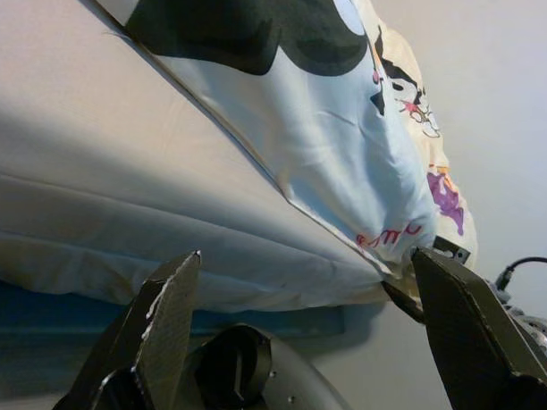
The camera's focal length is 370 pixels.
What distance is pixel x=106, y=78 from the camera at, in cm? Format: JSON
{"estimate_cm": 18.6}
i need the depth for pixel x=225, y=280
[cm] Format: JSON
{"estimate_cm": 34.5}
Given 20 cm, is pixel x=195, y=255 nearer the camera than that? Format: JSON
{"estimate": true}
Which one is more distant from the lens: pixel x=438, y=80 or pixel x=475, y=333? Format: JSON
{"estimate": "pixel x=438, y=80"}
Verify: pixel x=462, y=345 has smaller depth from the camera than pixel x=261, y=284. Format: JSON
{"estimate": true}
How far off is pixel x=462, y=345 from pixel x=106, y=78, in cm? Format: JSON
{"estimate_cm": 19.2}
